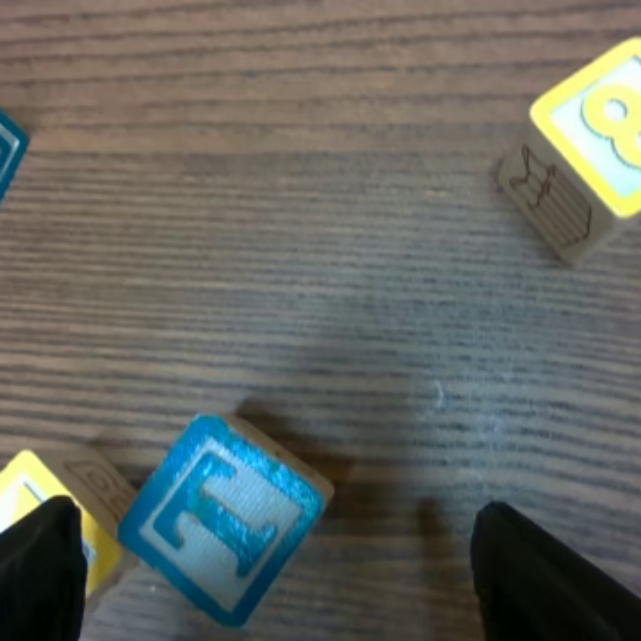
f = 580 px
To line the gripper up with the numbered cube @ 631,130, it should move 6 cm right and 6 cm up.
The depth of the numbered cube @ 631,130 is 11 cm.
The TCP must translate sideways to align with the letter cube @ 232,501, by 1 cm left.
